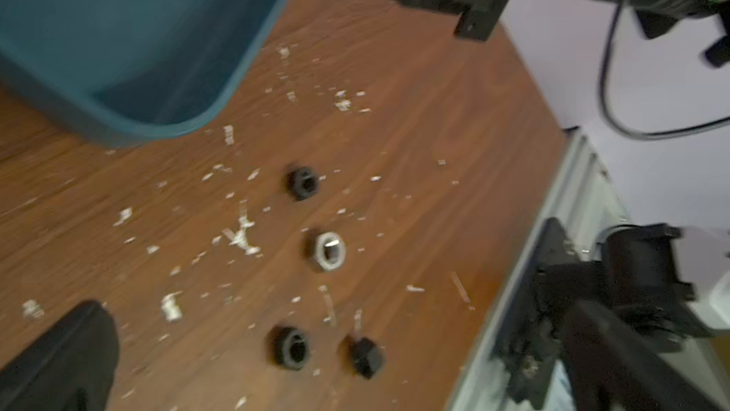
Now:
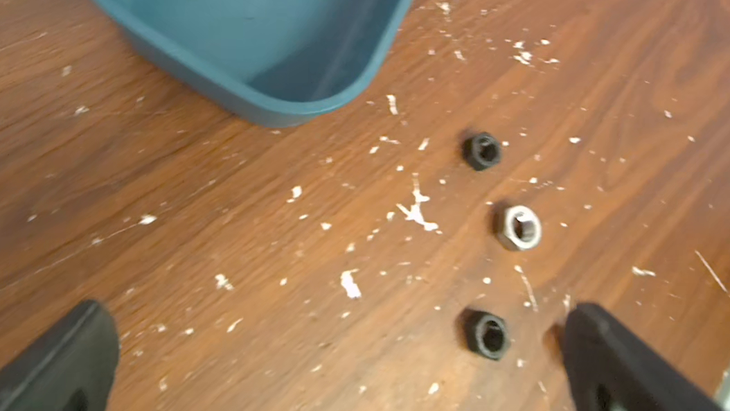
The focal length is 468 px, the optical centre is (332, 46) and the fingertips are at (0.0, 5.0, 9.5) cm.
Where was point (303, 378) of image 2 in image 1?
[112, 406]
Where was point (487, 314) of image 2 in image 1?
[294, 329]
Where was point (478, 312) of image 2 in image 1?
[286, 328]
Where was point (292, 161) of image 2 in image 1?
[125, 183]
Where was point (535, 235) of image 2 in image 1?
[339, 258]
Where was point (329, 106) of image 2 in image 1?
[178, 131]
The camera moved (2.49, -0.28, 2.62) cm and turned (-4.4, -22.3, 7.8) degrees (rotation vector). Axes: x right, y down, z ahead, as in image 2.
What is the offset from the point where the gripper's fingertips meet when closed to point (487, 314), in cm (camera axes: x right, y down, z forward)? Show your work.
Match in image 1: (294, 329)
Lens distortion: small, but non-square pixels can throw off triangulation
Estimated depth ≈ 26.5 cm
Right of the camera ≈ 8.8 cm
Down from the camera ≈ 14.1 cm
From the fingertips = (right, down, depth) − fingertips = (8.8, 14.1, 26.5) − (0.0, 5.0, 9.5) = (8.8, 9.1, 17.0) cm
If I closed now, would that point be between the fingertips? no
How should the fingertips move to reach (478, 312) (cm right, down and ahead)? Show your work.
Match in image 1: (286, 328)
Lens distortion: small, but non-square pixels can throw off triangulation
Estimated depth ≈ 26.7 cm
Right of the camera ≈ 8.3 cm
Down from the camera ≈ 14.1 cm
From the fingertips = (right, down, depth) − fingertips = (8.3, 14.1, 26.7) − (0.0, 5.0, 9.5) = (8.3, 9.1, 17.2) cm
If I closed now, would that point be between the fingertips? no
